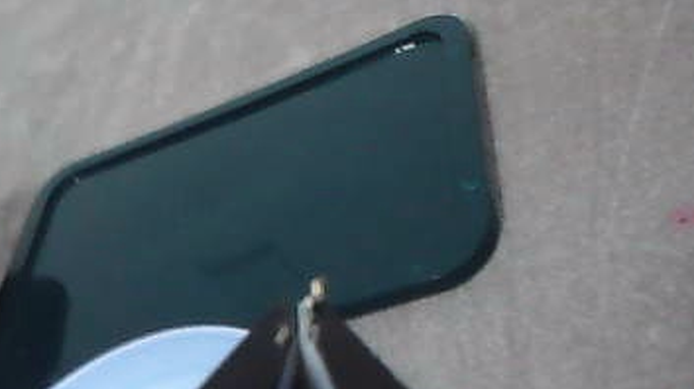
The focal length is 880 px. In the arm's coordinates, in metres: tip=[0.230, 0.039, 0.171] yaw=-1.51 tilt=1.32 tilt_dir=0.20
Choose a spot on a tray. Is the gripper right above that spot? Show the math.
Tray: at (266, 195)
Going straight down, the gripper lands: below the picture
Offset right in the picture ≈ -0.093 m
Offset up in the picture ≈ 0.232 m
Picture right, in the arm's axes = (cos(yaw), sin(yaw)) = (cos(-1.51), sin(-1.51)) = (0.061, -0.998)
Picture up, in the arm's axes = (-sin(yaw), cos(yaw)) = (0.998, 0.061)
Move = offset right × picture right + offset up × picture up = -0.093 × (0.061, -0.998) + 0.232 × (0.998, 0.061) = (0.226, 0.107) m
Goal = tip + move = (0.230, 0.039) + (0.226, 0.107) = (0.456, 0.146) m
Distance to move = √(0.226² + 0.107²) = 0.250 m
Lined up (within 0.02 m)? 0.250 ≥ 0.02, so no
